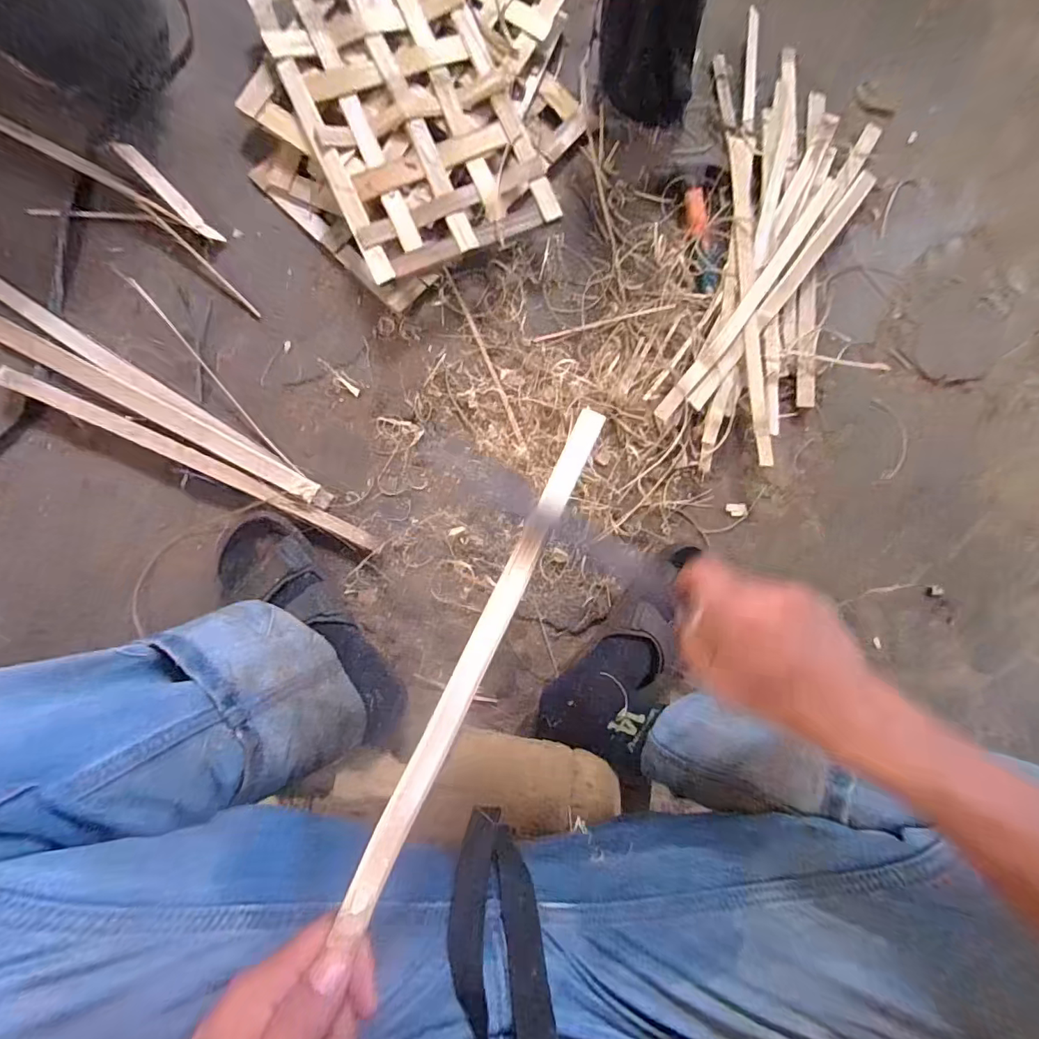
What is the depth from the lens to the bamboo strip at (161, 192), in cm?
52.3
